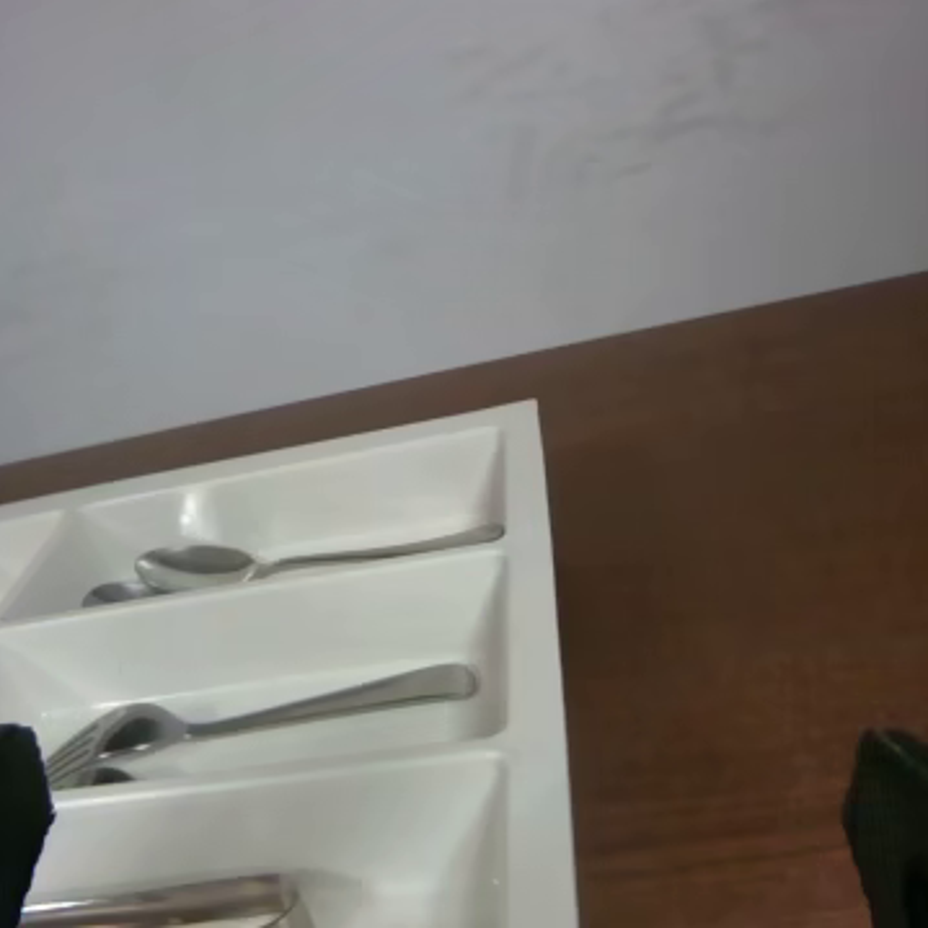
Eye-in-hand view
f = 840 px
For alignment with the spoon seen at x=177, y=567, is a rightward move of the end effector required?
no
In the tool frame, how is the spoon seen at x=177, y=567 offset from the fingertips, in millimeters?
143 mm to the left, 171 mm down, 317 mm forward
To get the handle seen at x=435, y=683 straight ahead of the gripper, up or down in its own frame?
down
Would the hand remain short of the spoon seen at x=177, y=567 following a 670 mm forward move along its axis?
no
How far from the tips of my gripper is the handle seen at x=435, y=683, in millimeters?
~266 mm
